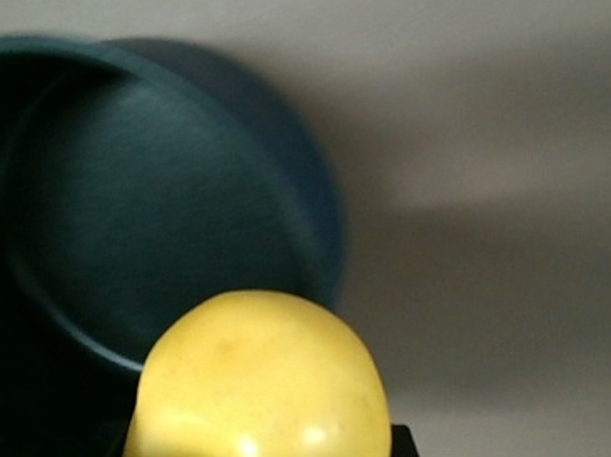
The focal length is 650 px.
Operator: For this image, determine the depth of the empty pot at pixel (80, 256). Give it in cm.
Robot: About 28.6 centimetres.
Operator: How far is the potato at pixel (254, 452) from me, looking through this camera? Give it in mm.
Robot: The camera is 119 millimetres from the potato at pixel (254, 452).
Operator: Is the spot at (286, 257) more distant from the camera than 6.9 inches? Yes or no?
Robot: yes
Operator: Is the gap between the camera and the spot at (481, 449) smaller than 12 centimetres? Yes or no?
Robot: no
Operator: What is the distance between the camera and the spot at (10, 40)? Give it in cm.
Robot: About 19.4 centimetres from the camera.
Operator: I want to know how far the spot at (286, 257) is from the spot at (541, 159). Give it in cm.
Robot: That's roughly 10.6 centimetres.
